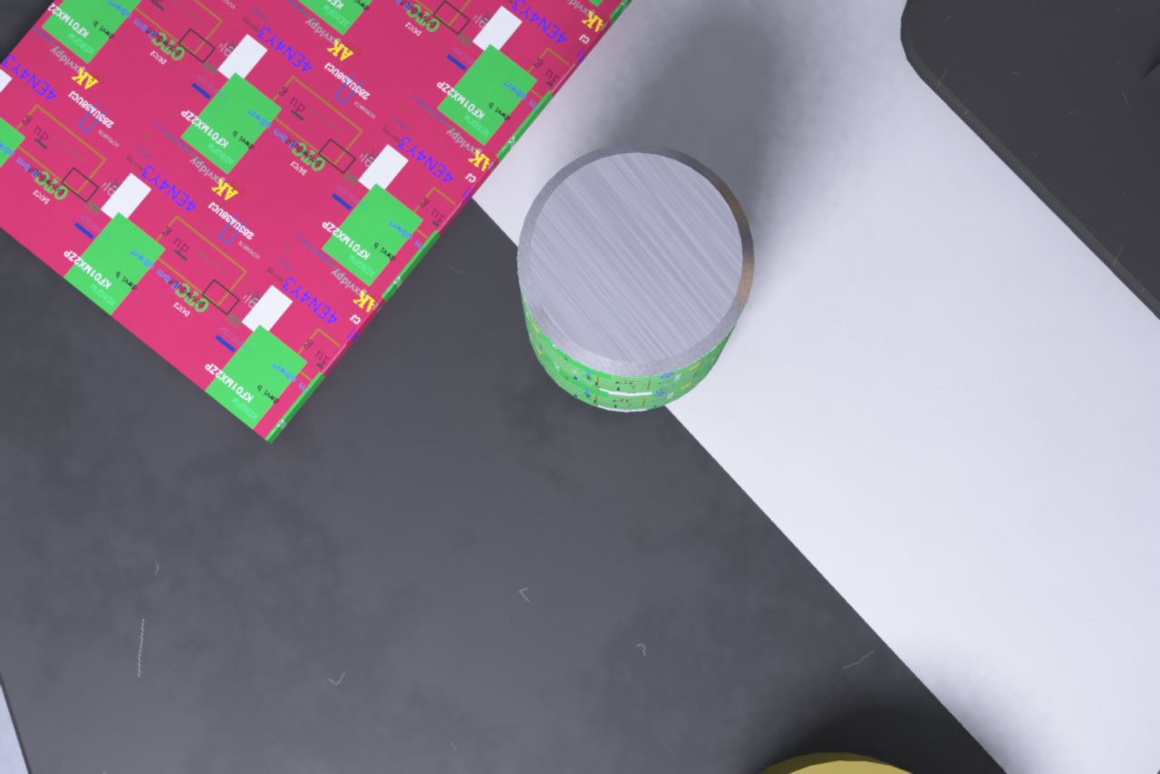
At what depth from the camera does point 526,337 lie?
74.4 cm

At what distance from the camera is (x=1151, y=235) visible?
29.02 inches

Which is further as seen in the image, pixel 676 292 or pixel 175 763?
pixel 175 763

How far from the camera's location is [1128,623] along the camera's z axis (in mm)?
731

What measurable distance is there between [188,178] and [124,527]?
12.8 centimetres

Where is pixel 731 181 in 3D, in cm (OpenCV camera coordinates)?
(5.6, -7.5, 74.9)

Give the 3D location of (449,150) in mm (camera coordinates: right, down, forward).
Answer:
(-47, -85, 739)

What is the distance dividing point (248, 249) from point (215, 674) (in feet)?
0.500

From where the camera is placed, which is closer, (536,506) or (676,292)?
(676,292)

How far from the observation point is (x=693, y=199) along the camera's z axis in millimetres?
637

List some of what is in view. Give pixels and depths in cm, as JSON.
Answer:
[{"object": "can", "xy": [633, 275], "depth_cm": 63.4}]

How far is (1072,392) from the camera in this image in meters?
0.740

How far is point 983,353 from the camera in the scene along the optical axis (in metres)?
0.742

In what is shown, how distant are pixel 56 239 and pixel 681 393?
231 millimetres

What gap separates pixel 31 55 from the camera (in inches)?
29.27

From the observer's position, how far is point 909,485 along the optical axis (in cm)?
73.6

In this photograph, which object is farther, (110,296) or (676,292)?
(110,296)

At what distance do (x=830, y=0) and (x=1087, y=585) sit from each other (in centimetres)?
23.3
